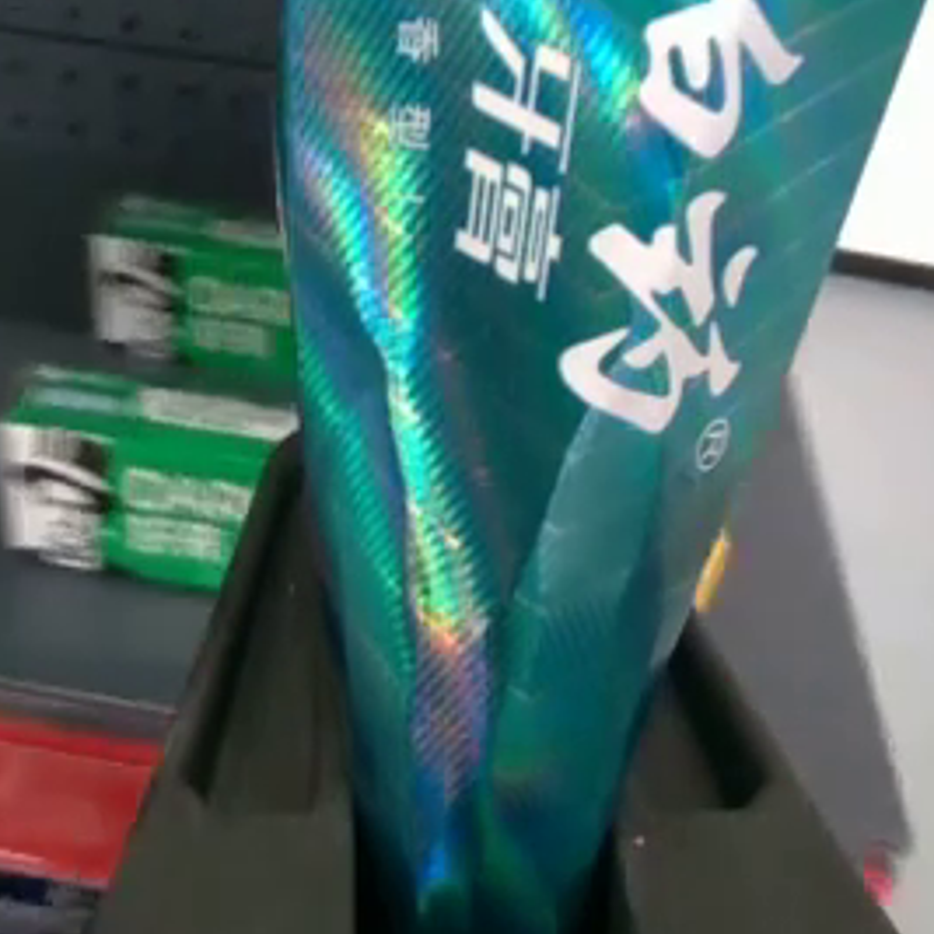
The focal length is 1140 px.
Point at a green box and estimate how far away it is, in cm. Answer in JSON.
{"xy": [131, 460], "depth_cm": 29.0}
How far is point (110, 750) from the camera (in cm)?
28.1
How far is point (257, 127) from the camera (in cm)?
48.5
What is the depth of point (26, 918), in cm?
65.9
